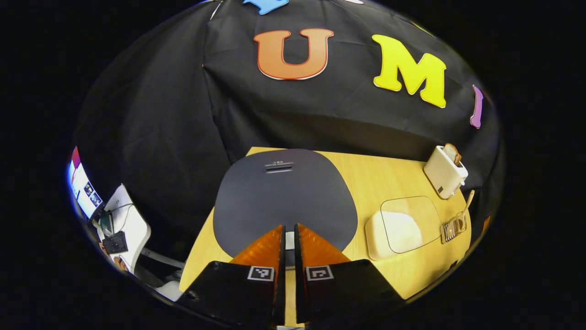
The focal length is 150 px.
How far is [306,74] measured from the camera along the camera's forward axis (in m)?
0.419

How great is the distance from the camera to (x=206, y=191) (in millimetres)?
756

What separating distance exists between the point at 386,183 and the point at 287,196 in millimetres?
415

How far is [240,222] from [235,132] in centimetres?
60.2

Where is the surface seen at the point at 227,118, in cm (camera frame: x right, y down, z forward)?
(-31.9, -26.9, 62.6)

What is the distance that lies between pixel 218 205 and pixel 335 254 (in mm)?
196

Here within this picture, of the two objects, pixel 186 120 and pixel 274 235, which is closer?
pixel 274 235

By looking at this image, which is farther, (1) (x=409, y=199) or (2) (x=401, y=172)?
(2) (x=401, y=172)

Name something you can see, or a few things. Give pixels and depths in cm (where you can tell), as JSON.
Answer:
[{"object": "rice container", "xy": [400, 227], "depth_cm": 26.9}, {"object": "wooden spoon", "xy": [470, 197]}, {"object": "chopstick holder", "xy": [453, 226]}, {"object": "bench", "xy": [384, 169], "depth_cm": 51.0}, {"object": "toaster", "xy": [445, 171]}, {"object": "pale button", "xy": [289, 240]}]

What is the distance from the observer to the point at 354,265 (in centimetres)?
6.3

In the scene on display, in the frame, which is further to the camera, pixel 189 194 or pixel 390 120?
pixel 189 194

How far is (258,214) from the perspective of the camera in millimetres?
199

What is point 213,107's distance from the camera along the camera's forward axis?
0.574 m

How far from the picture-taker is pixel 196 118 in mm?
540

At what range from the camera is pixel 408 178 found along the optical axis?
450 mm

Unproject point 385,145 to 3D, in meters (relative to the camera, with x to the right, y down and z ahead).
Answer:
(0.408, -0.103, 0.535)

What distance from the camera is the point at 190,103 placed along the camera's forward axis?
48.5 cm

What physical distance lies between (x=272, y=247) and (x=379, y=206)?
0.393 m
